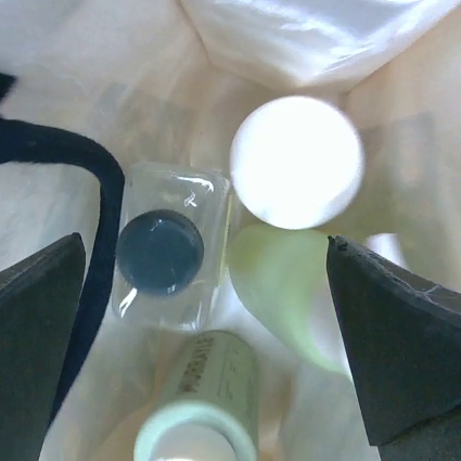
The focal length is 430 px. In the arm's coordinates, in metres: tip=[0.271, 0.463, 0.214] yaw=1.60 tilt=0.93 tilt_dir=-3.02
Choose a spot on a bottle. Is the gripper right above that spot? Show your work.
Bottle: pixel (174, 217)
Going straight down, the gripper lands at: (215, 243)
Error right in the image ≈ -0.015 m
Error up in the image ≈ 0.011 m
Image right, in the arm's axes = (cos(yaw), sin(yaw)) = (cos(1.60), sin(1.60)) = (-0.029, 1.000)
Image up, in the arm's axes = (-sin(yaw), cos(yaw)) = (-1.000, -0.029)
Move = error right · image right + error up · image up = -0.015 · (-0.029, 1.000) + 0.011 · (-1.000, -0.029) = (-0.011, -0.015) m
Goal = tip + move = (0.271, 0.463) + (-0.011, -0.015) = (0.260, 0.448) m
Distance to move = √((-0.011)² + (-0.015)²) = 0.019 m
Lined up (within 0.02 m)? 0.019 < 0.02, so yes
